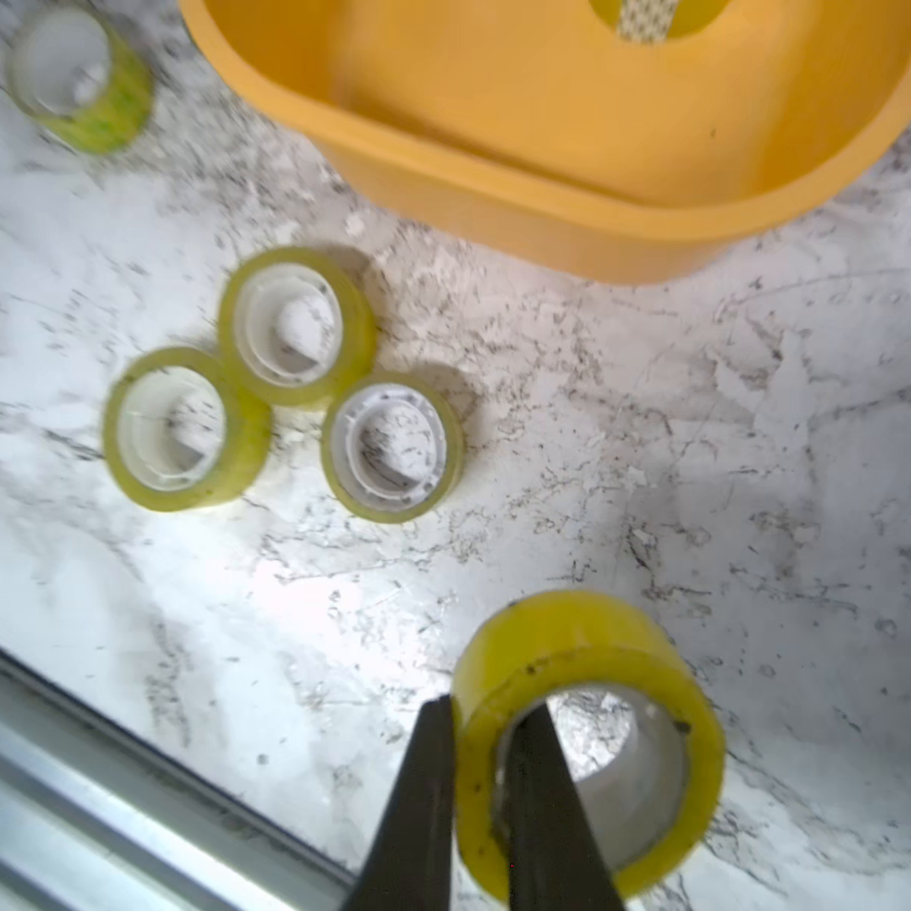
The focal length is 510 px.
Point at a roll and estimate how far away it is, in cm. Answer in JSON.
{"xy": [186, 425], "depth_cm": 17.9}
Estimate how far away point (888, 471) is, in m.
0.15
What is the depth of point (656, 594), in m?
0.16
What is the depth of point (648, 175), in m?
0.16
